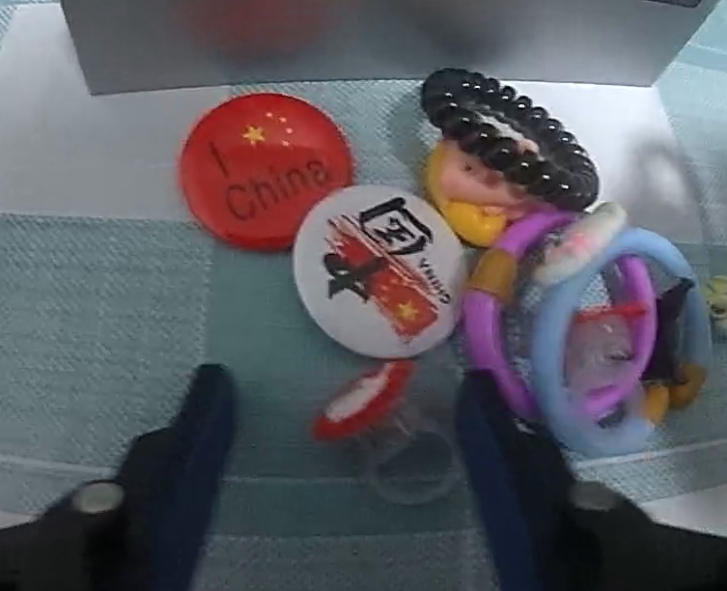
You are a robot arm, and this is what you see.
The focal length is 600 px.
the depth at the spot at (542, 383)? Roughly is fine.

about 119 mm

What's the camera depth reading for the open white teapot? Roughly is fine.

open white teapot not visible

From the viewpoint of this shot, is the white badge under 100 mm away? True or false?

false

